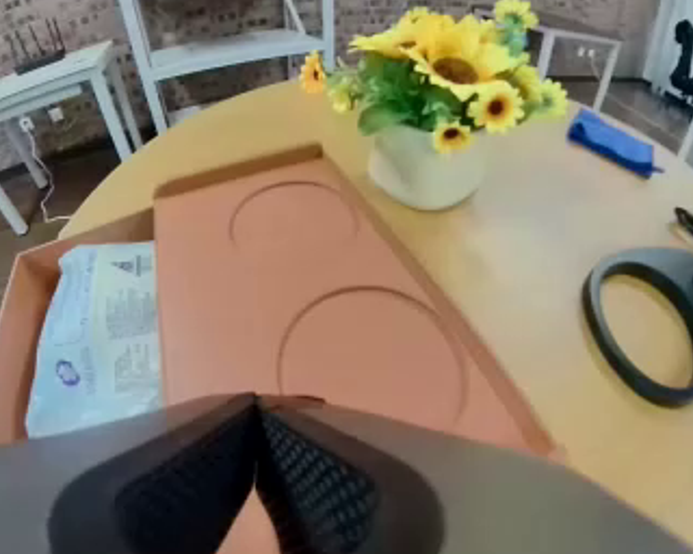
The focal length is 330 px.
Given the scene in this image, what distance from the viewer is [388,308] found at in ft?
0.503

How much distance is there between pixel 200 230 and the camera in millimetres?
180

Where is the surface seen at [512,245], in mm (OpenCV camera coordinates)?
(144, -24, 283)

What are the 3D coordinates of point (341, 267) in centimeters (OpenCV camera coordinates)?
(-0.3, -0.5, 16.7)

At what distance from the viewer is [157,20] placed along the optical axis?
127.1 centimetres

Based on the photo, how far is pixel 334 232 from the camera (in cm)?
18.3

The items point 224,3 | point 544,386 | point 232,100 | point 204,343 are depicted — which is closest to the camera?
point 204,343

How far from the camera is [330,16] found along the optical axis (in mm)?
1232

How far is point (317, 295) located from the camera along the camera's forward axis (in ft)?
0.511

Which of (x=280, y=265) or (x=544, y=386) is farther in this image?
(x=544, y=386)

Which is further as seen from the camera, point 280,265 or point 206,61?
point 206,61

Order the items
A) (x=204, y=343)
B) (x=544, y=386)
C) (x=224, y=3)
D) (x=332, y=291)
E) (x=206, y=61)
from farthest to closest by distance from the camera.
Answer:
(x=224, y=3)
(x=206, y=61)
(x=544, y=386)
(x=332, y=291)
(x=204, y=343)

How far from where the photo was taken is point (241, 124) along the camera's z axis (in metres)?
0.417

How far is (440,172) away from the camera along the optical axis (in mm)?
278

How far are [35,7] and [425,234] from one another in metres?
2.267

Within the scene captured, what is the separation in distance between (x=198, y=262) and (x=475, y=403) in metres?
0.146

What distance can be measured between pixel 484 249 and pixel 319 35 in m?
2.070

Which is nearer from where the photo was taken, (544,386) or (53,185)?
(544,386)

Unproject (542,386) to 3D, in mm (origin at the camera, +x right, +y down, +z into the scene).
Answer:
(128, 71, 205)

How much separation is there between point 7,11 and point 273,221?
2.299 meters

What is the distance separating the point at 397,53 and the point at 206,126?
12.43 inches

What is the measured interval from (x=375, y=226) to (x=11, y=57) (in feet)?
7.708

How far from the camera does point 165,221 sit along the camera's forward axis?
0.602 ft
